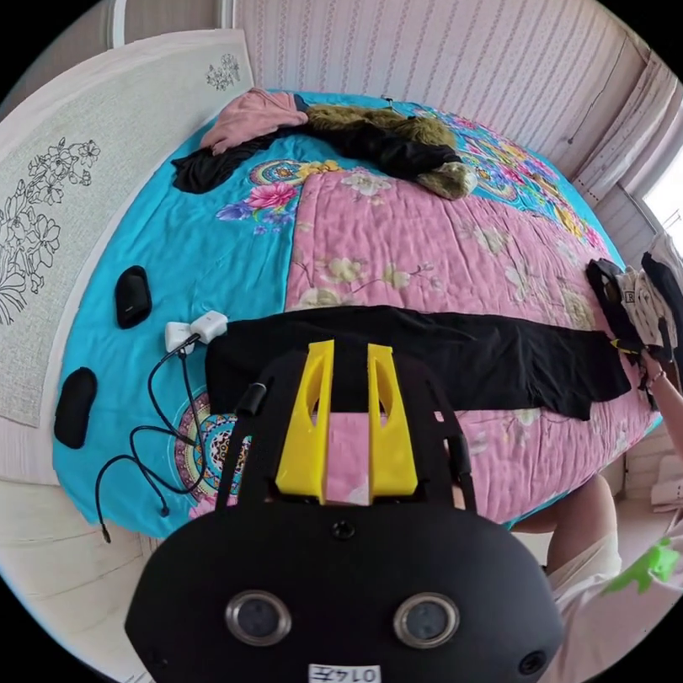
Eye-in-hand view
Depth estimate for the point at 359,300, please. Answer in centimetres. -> 43.5
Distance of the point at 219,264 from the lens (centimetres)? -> 44.5
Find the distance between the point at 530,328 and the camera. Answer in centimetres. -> 45.4
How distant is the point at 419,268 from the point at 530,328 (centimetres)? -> 31.1
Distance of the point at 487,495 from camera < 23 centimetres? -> No
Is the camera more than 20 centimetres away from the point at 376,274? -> Yes
